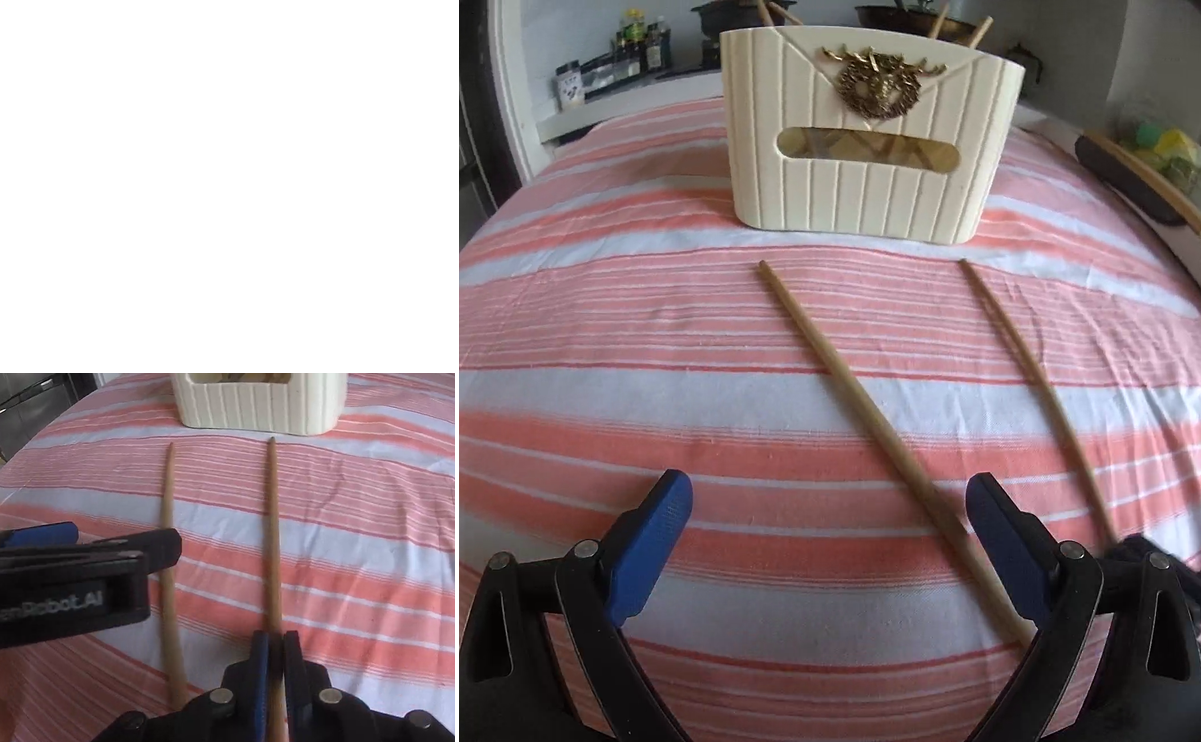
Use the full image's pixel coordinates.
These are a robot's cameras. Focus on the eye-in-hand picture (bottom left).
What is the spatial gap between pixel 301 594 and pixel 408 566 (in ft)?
0.21

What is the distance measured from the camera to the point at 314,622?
0.13 metres

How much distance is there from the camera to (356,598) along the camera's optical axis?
13.2cm

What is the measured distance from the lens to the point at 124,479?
238 millimetres

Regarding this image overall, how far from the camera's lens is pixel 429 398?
0.858 ft

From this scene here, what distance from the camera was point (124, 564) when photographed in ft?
0.29

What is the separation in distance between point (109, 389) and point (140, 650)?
54.1 centimetres

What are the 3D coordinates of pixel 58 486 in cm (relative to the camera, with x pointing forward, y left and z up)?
(26.2, 18.0, 7.3)

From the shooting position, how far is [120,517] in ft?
0.67

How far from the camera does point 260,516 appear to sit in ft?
0.59

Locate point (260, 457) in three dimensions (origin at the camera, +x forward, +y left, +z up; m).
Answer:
(0.219, -0.024, 0.079)

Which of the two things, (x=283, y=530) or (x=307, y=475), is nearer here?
(x=283, y=530)

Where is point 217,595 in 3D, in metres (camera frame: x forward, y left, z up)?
(0.148, 0.005, -0.020)

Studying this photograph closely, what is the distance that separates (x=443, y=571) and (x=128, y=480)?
0.24m

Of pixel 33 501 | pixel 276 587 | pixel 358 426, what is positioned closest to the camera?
pixel 276 587

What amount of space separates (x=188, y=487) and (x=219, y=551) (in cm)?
6.9

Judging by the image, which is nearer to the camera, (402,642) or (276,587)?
(402,642)

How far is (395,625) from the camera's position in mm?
119

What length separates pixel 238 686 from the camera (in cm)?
8.5

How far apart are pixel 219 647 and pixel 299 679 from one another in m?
0.05

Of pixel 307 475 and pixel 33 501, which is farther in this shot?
pixel 33 501

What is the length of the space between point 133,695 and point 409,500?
202 mm

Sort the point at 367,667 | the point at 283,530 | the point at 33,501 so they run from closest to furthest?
the point at 367,667 → the point at 283,530 → the point at 33,501
